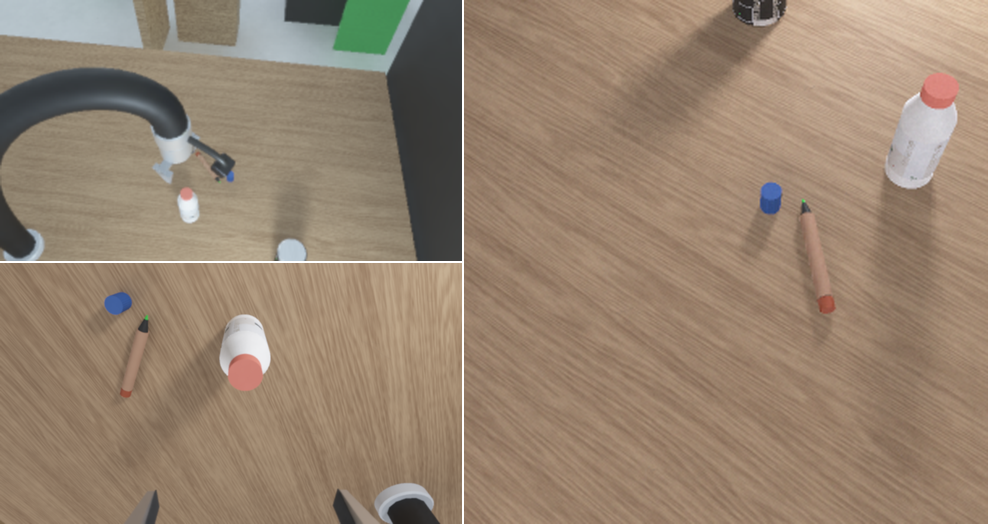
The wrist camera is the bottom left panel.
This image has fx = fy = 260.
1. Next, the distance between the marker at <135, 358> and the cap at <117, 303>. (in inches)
2.8in
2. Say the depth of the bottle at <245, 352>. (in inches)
8.9in
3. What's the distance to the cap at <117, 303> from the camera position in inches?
11.2in
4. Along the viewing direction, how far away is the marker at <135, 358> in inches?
13.0in
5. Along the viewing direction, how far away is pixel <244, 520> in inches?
20.0in
